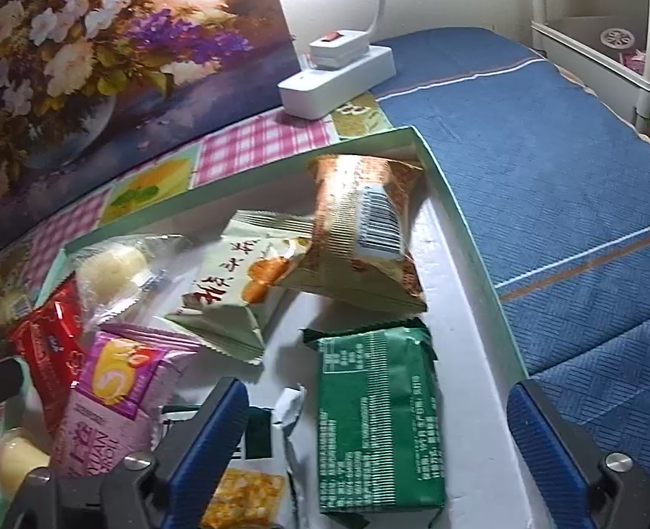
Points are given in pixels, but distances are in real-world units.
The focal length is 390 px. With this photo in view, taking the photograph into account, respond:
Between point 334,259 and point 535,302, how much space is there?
0.096m

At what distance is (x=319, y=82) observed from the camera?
1.032 ft

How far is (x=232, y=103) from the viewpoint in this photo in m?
0.372

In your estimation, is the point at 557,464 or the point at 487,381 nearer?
the point at 557,464

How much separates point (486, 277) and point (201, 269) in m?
0.150

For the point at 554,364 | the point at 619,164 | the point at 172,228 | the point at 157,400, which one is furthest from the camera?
the point at 172,228

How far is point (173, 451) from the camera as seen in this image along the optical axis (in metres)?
0.077

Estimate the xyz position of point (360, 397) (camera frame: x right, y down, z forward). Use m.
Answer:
(0.012, 0.047, 0.131)

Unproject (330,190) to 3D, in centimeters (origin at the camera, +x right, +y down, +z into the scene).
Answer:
(0.2, -3.6, 18.4)

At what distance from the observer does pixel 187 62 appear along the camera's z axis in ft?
1.128

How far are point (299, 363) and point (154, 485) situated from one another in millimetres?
113

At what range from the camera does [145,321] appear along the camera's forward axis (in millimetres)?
229

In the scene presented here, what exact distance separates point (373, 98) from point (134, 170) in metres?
0.272

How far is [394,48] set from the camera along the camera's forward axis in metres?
0.415

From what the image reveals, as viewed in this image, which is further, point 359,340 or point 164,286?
point 164,286

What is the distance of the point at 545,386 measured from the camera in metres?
0.135

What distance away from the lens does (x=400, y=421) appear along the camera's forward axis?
0.396 feet

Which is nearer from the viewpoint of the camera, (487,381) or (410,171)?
(487,381)

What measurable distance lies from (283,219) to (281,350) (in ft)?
0.263

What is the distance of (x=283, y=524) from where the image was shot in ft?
0.355

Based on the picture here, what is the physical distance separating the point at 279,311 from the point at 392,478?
11.1cm

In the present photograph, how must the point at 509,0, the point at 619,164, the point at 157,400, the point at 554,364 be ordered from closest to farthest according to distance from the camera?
the point at 554,364 < the point at 157,400 < the point at 619,164 < the point at 509,0

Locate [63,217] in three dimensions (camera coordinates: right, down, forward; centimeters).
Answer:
(-32.4, -5.8, 39.5)
